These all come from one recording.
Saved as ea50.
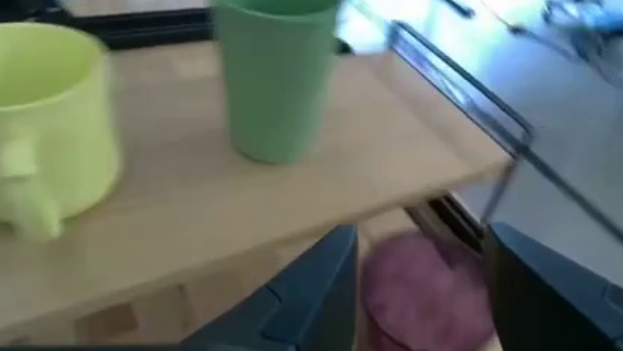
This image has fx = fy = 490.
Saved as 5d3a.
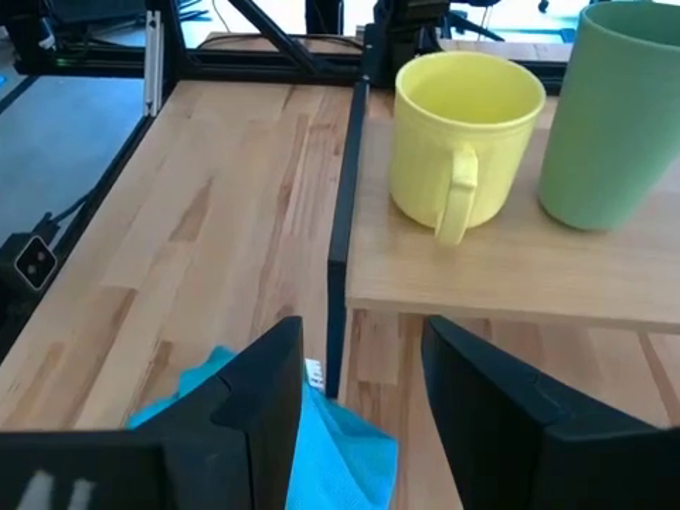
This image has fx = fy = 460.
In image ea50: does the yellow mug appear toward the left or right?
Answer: left
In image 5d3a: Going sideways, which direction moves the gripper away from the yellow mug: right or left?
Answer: left
